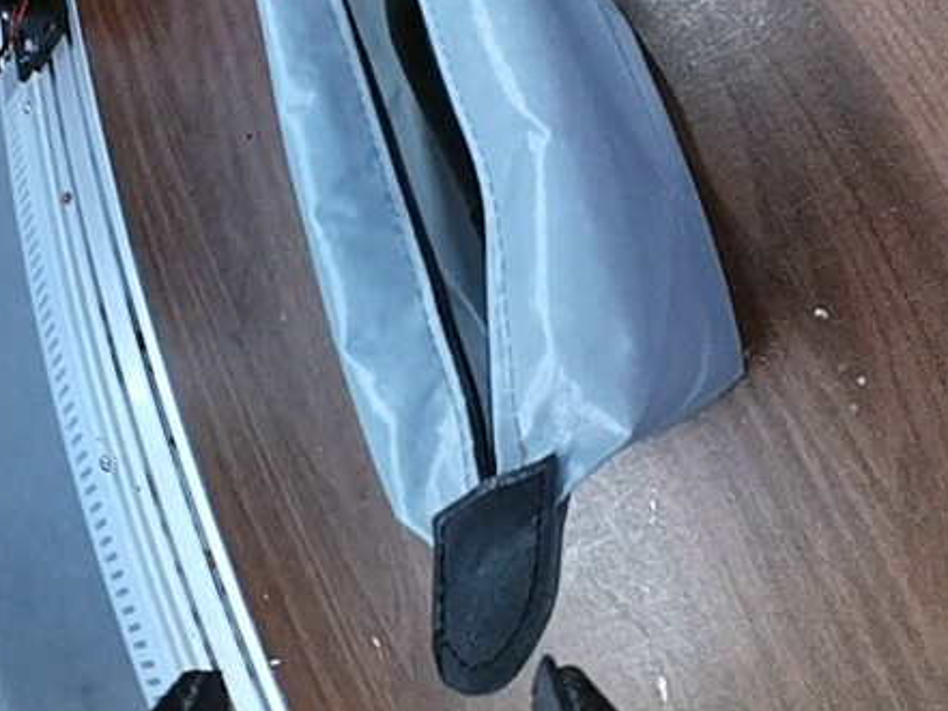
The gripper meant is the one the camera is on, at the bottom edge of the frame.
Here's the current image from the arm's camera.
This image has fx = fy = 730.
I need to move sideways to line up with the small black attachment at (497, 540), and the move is 0.8in to the right.
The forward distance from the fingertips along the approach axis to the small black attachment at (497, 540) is 1.0in.
